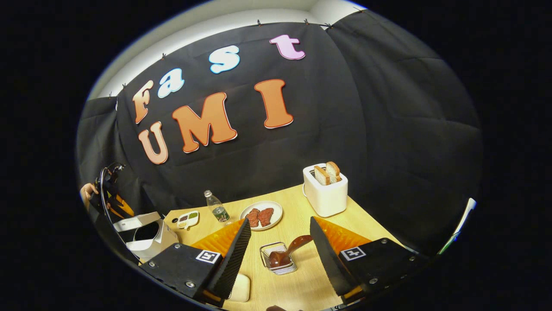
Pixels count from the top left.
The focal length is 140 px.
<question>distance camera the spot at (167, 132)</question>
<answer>Around 67.6 cm.</answer>
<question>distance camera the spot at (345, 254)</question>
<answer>Around 5.9 cm.</answer>
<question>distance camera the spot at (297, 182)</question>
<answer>Around 89.1 cm.</answer>
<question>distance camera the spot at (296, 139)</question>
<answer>Around 80.7 cm.</answer>
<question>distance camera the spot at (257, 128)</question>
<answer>Around 76.0 cm.</answer>
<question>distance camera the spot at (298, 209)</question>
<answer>Around 57.8 cm.</answer>
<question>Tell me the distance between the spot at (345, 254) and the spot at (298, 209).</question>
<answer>That's roughly 55.4 cm.</answer>
